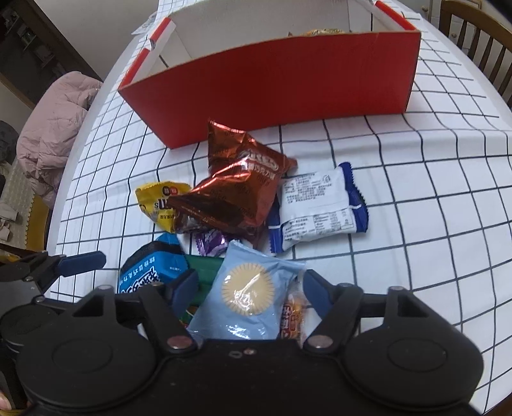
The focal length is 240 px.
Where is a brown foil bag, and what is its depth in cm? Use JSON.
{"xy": [233, 201], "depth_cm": 16.4}
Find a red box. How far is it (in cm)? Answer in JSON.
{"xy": [235, 69], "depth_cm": 16.7}
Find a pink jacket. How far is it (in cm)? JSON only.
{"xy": [54, 146], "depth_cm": 67.3}
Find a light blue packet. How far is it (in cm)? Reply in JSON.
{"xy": [242, 305], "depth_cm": 14.5}
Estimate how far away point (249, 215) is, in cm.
17.0
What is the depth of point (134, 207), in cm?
25.7
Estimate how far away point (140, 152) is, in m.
0.290
